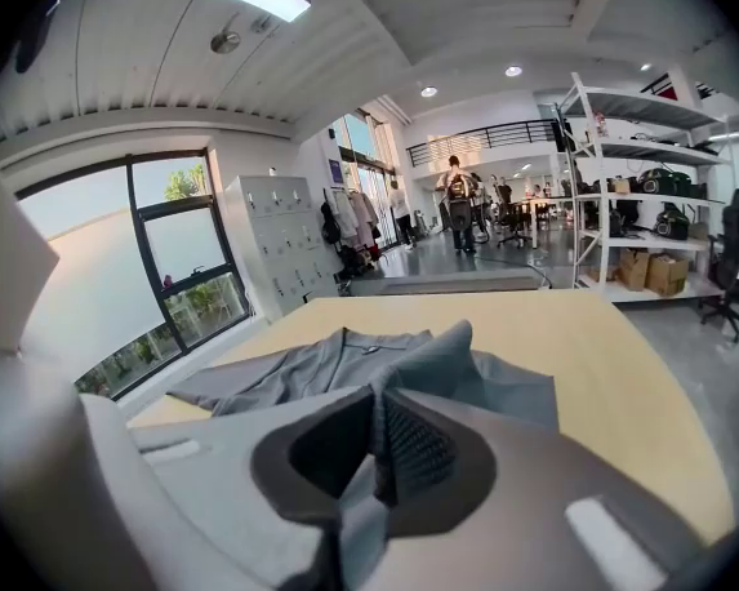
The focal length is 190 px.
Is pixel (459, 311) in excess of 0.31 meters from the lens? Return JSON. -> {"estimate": true}
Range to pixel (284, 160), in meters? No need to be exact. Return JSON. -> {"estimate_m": 2.33}
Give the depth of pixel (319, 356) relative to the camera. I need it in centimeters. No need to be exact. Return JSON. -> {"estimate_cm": 38}
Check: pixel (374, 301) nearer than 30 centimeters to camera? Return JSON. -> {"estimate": false}
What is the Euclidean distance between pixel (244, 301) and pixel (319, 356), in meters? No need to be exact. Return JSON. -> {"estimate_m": 2.36}
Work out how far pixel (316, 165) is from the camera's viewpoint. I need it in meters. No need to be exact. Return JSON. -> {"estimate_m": 2.84}
